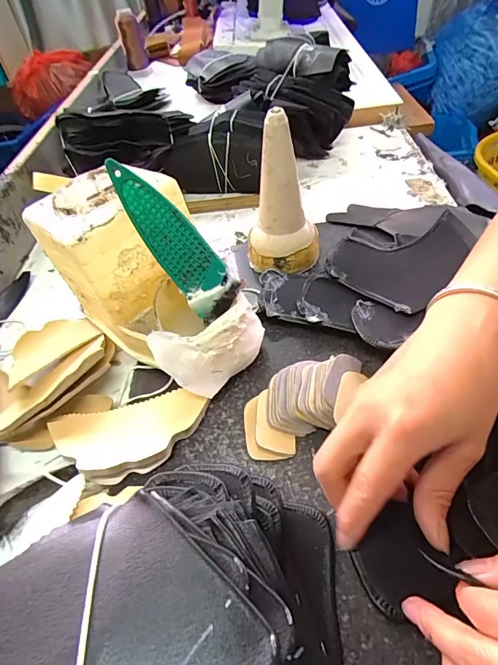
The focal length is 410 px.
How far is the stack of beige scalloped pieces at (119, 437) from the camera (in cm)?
29.8
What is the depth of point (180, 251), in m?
0.297
